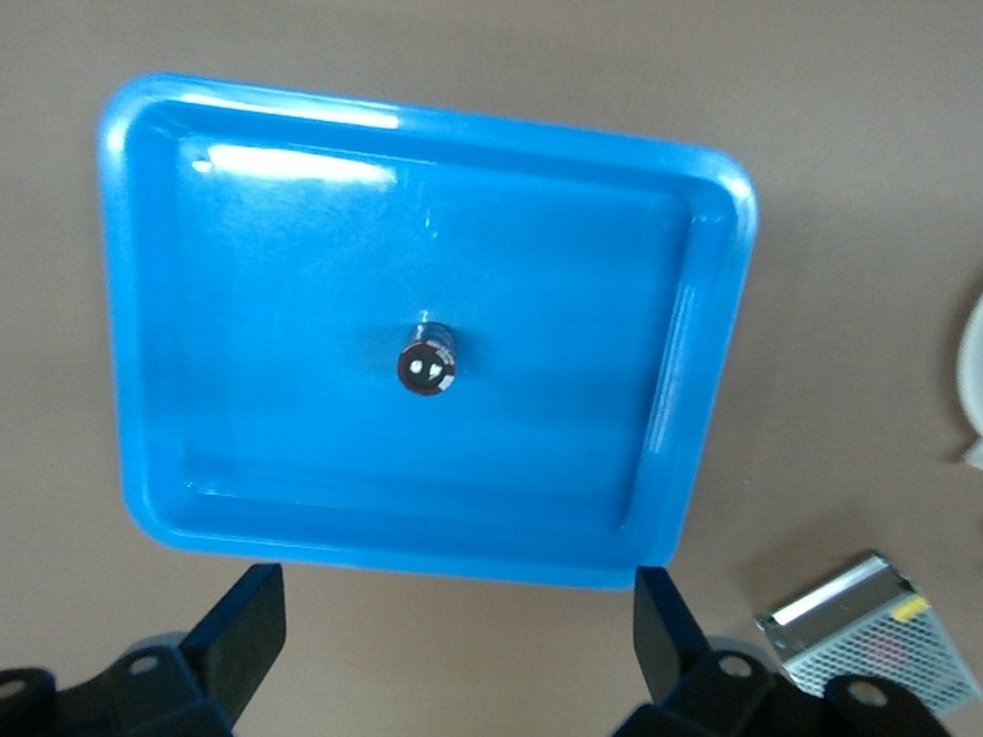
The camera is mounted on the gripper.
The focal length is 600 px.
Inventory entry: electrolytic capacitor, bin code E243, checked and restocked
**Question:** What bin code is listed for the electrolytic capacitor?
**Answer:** The bin code is E243.

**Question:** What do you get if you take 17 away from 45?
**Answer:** 28

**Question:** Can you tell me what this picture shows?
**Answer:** A blue tray with a small dark cylindrical part in it sits on a brownish-grey surface, with a black gripper's fingers at the bottom and a metal box with a perforated cover at the lower right.

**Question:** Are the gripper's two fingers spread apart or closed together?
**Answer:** They are spread wide apart.

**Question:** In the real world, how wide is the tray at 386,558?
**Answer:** The tray at 386,558: about 333 mm.

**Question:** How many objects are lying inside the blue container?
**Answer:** There is just one object inside it.

